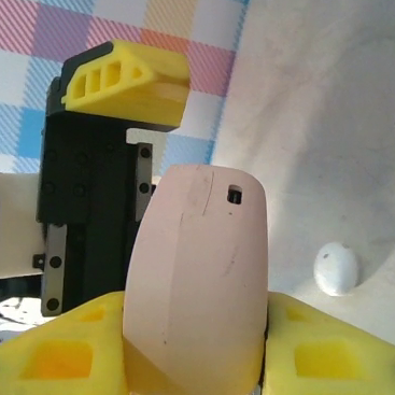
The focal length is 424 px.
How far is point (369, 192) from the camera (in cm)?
38.9
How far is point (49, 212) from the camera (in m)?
0.203
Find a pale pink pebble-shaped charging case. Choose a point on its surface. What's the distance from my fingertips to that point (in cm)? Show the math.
Where the fingertips would meet: pixel (193, 319), depth ~ 9.3 cm
Pale pink pebble-shaped charging case: pixel (196, 271), depth ~ 7.8 cm
Ahead = object depth - fingertip depth = 7.8 - 9.3 = -1.5 cm
Right of the fingertips ~ 0.0 cm
Down from the fingertips ~ -1.4 cm
Distance = sqrt(ahead**2 + right**2 + down**2) = sqrt((-1.5)**2 + 0.0**2 + (-1.4)**2) = 2.1 cm
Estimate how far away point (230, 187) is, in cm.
9.4
